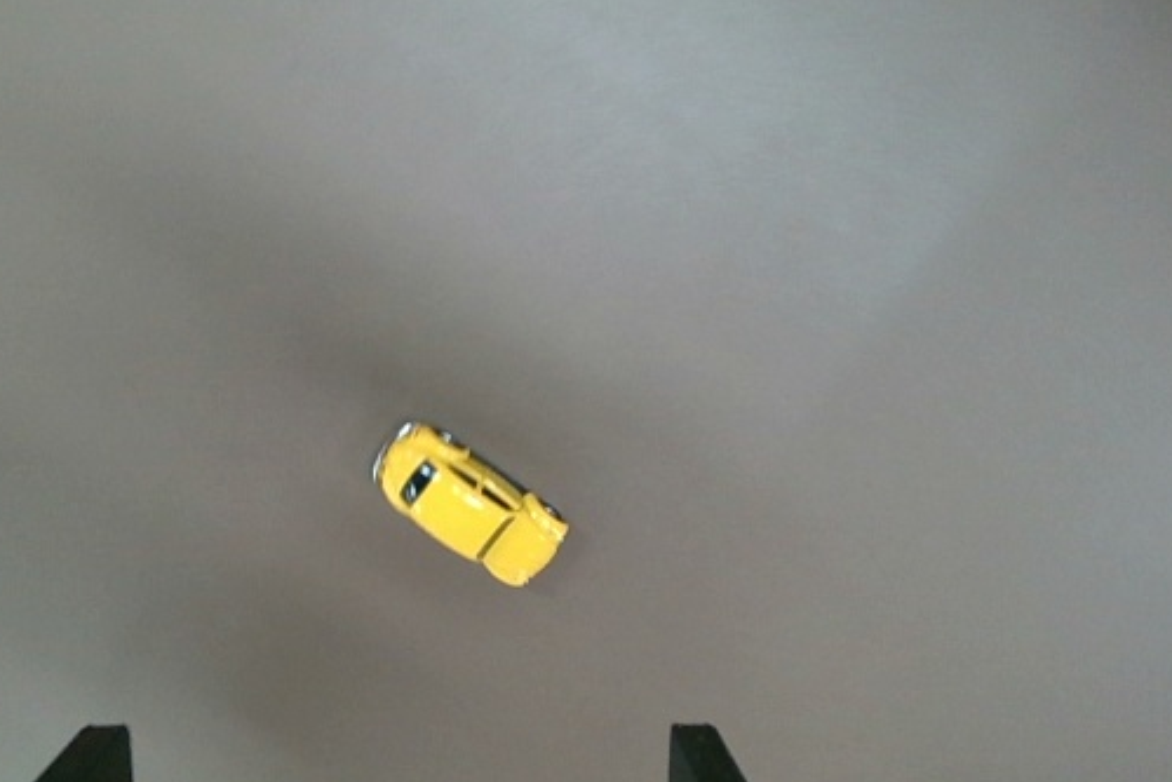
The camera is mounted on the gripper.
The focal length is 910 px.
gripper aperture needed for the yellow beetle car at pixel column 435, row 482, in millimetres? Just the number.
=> 48
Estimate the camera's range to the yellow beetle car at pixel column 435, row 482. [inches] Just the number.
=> 18.5
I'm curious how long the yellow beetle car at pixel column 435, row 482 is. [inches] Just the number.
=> 4.2
